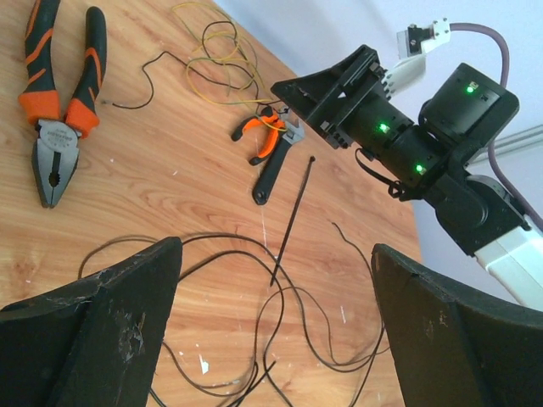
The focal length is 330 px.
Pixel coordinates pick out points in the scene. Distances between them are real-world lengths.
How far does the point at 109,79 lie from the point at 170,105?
6.7cm

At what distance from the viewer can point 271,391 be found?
1.167ft

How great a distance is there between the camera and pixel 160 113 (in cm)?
35.3

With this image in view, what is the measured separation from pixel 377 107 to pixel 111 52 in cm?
28.1

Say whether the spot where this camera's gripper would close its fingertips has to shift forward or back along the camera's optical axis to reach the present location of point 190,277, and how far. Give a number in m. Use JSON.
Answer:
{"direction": "forward", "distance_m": 0.174}

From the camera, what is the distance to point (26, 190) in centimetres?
24.2

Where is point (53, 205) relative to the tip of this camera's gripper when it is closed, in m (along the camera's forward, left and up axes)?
(0.092, 0.164, 0.019)

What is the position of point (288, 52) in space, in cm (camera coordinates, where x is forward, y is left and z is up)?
(58.2, -2.1, 27.1)

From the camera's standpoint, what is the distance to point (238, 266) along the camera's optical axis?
37.3 cm

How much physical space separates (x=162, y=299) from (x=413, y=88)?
68.2 cm

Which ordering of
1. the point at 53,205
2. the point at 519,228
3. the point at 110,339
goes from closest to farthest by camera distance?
the point at 110,339
the point at 53,205
the point at 519,228

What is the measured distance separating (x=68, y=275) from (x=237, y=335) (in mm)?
173

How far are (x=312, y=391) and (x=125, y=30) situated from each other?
46.4cm

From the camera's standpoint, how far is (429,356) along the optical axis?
0.09m

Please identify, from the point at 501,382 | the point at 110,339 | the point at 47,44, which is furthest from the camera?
the point at 47,44

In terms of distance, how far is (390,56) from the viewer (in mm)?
591

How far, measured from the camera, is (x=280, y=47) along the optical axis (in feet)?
1.87

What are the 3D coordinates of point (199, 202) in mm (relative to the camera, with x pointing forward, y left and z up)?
(359, 83, 5)

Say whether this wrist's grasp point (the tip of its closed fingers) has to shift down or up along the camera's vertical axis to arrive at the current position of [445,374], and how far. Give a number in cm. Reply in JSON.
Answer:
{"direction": "down", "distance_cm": 2.4}

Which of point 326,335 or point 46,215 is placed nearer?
point 46,215

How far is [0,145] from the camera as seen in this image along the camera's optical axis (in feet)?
0.78

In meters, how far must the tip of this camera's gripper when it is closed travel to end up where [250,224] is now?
0.26

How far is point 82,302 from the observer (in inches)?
3.06

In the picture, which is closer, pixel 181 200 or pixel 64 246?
pixel 64 246

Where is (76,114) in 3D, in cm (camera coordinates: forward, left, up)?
(26.5, 16.1, 7.4)

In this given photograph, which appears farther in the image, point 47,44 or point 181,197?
point 181,197
